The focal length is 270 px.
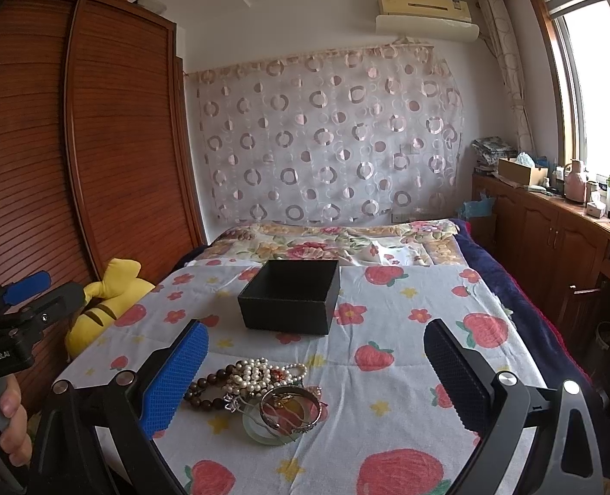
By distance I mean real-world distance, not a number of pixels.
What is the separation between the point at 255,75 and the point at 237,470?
242.1 centimetres

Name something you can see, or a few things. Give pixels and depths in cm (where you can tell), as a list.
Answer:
- bedspread (404, 389): 24.7 cm
- bangle (290, 408)
- empty black box (290, 300): 34.2 cm

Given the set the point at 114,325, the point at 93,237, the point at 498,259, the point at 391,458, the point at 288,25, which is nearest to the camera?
the point at 391,458

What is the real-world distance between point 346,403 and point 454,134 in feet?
7.377

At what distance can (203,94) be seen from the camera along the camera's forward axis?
1995 mm

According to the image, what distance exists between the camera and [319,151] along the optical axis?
208.1cm

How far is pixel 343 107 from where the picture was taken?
1.905 m

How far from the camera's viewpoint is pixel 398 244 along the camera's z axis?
1.265 m

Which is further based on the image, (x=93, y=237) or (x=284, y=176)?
(x=284, y=176)

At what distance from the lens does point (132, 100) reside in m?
0.876

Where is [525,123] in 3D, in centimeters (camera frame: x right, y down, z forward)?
(167.1, -96.0, 133.1)

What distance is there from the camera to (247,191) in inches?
90.52

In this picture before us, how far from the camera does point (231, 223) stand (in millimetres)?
2434

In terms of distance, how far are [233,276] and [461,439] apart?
0.502 metres

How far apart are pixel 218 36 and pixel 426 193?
93.27 inches

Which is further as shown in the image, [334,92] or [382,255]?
[334,92]

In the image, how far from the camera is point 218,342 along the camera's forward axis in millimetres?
357

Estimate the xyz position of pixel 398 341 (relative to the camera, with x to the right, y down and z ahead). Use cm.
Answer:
(12.2, 12.4, 31.9)
